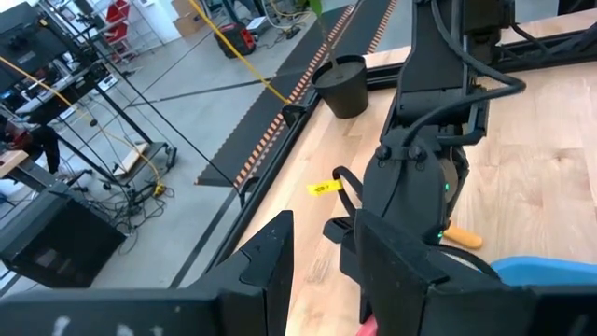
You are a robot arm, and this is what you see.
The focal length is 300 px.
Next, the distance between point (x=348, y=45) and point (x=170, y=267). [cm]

roughly 250.5 cm

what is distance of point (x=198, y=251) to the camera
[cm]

roughly 187.4 cm

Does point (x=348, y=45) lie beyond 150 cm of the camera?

yes

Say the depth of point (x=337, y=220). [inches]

roughly 14.8 in

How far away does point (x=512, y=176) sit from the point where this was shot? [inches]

roughly 16.4 in

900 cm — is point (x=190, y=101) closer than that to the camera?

yes

